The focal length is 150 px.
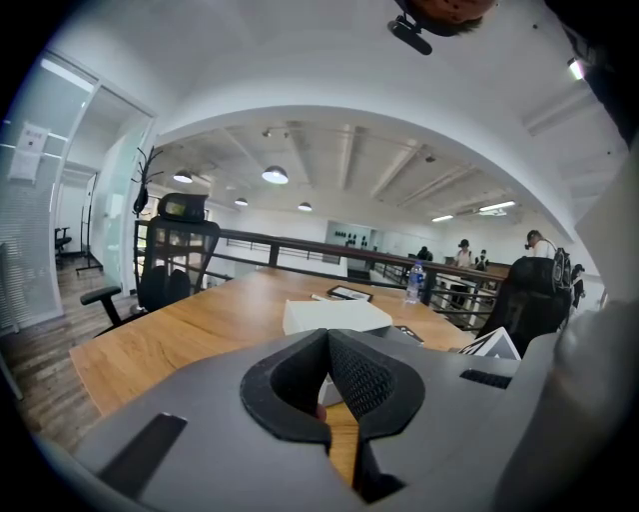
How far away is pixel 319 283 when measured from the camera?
2.775 ft

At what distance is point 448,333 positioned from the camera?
0.422 metres

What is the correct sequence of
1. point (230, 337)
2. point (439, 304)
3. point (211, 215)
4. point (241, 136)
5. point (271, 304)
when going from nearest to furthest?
1. point (230, 337)
2. point (271, 304)
3. point (439, 304)
4. point (241, 136)
5. point (211, 215)

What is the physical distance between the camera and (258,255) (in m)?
6.432

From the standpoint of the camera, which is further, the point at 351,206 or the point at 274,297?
the point at 351,206

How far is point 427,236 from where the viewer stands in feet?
19.960

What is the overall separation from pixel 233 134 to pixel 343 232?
5662mm

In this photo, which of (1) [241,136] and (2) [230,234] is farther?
(1) [241,136]

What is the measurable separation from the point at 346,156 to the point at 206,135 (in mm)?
3936

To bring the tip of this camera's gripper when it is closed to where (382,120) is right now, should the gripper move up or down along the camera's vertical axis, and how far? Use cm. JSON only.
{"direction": "up", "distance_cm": 119.8}

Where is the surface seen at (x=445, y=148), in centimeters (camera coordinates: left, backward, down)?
(-118.8, -103.2, -103.1)

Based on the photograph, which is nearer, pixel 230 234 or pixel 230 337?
pixel 230 337

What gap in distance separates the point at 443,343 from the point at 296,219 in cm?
660.4

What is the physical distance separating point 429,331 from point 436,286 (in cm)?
269.0

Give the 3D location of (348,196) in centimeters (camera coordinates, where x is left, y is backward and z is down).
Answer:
(-111.0, -616.7, -250.5)

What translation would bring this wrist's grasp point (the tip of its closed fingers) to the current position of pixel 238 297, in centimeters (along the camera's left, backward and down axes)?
(30.7, -37.0, 9.7)

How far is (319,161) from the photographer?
14.404 feet

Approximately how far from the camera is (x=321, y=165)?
4607mm

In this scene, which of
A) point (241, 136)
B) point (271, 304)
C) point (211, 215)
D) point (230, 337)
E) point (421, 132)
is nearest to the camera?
point (230, 337)

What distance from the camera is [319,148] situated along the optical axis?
3.730 m

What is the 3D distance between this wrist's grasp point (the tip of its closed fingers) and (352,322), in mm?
237

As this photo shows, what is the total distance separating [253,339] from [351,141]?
13.579 ft

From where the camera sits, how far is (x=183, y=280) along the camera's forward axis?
0.597 meters

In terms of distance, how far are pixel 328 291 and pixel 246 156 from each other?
525.5 centimetres

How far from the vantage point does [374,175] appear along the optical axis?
465.7 cm

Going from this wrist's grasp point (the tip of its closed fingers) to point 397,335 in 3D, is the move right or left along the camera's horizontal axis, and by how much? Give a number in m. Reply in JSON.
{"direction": "right", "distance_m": 0.175}

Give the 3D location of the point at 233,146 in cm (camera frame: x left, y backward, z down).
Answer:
(259.5, -341.6, -313.3)
